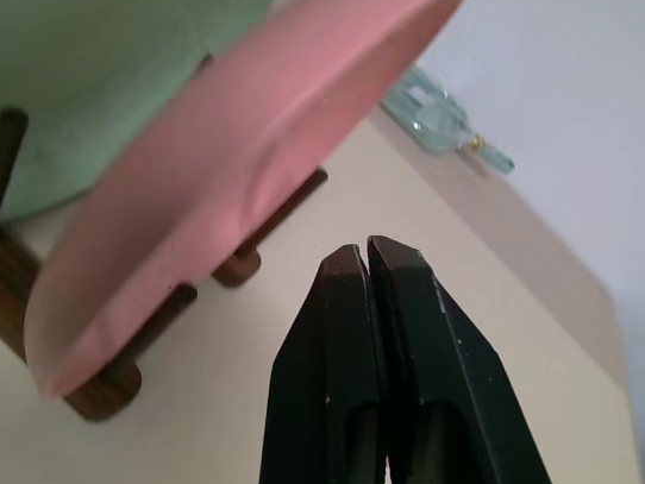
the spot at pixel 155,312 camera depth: 14.2 cm
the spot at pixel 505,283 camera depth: 47.7 cm
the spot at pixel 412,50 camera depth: 16.7 cm
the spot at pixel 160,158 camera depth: 7.8 cm
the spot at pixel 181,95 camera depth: 8.2 cm
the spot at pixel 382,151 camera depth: 46.7 cm
